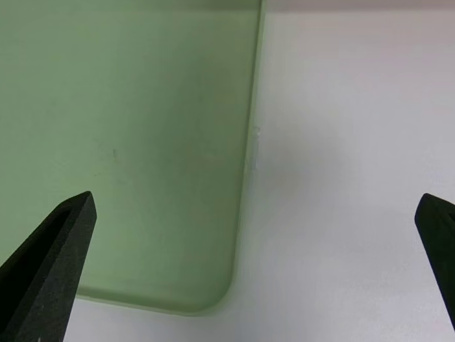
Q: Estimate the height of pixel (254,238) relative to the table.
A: Its height is 0.0cm.
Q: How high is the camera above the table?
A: The camera is at 30.2cm.
